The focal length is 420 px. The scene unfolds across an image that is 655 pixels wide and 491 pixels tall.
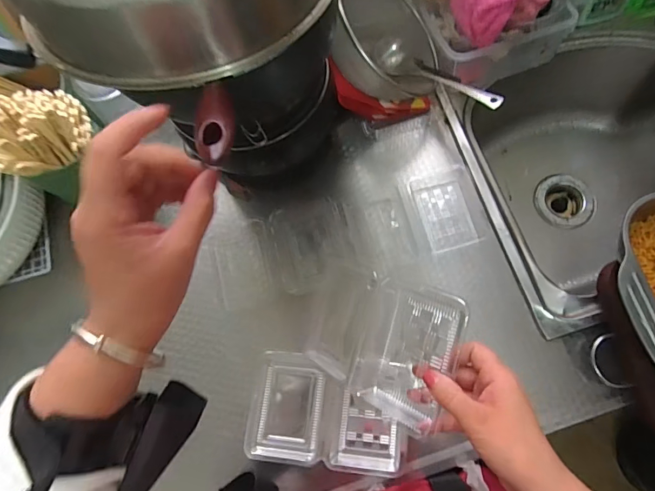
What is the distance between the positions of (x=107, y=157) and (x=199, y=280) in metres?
0.375

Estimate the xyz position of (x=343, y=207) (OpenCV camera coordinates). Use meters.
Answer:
(0.024, -0.052, 0.572)

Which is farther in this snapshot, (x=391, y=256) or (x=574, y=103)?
(x=574, y=103)

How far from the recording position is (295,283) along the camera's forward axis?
55.2cm

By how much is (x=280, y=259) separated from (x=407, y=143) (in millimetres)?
251

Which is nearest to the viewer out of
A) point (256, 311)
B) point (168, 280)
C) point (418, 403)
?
point (168, 280)

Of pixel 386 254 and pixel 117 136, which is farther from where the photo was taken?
pixel 386 254

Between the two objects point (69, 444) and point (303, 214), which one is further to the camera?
point (303, 214)

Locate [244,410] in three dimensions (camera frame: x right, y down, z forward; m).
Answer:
(-0.099, 0.199, 0.525)

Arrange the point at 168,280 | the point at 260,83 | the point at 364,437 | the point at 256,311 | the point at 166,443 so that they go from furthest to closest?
1. the point at 256,311
2. the point at 364,437
3. the point at 260,83
4. the point at 166,443
5. the point at 168,280

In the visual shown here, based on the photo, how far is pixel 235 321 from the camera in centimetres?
55.5

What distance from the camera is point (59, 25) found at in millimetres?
316

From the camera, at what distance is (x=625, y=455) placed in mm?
1049

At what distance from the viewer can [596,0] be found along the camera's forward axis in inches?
22.63

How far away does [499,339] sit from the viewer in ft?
1.681

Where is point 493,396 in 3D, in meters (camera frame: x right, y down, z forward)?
(0.121, 0.110, 0.298)

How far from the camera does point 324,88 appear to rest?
18.85 inches

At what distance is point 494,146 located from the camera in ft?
2.554

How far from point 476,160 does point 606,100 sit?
0.400m

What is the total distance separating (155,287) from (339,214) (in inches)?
13.81

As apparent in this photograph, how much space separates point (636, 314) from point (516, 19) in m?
0.386

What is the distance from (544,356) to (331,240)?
0.306m

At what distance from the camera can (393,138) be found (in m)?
0.616
